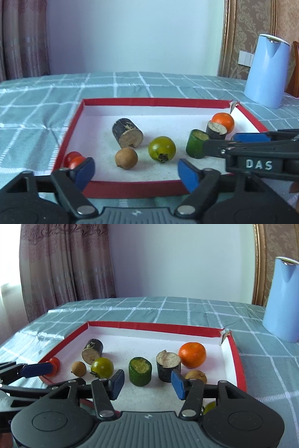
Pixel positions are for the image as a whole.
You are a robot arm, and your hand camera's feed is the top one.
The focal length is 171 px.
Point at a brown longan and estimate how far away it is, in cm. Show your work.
Position in the image: (126, 158)
Edge pixels: (116, 164), (136, 153)
Apparent size = √((136 - 116)² + (164 - 153)²) = 23 px
True size ≈ 2.7 cm
Depth = focal length · true size / apparent size = 171 · 2.7 / 23 = 20.1 cm
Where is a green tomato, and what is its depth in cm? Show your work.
Position in the image: (161, 149)
Edge pixels: (149, 155), (174, 143)
Apparent size = √((174 - 149)² + (155 - 143)²) = 28 px
True size ≈ 3.4 cm
Depth = focal length · true size / apparent size = 171 · 3.4 / 28 = 20.8 cm
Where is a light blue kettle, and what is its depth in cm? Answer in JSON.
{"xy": [266, 71], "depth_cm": 40.3}
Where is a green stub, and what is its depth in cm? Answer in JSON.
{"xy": [196, 143], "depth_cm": 21.4}
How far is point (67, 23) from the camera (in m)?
0.997
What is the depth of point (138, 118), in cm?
30.9
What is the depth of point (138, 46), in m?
1.047
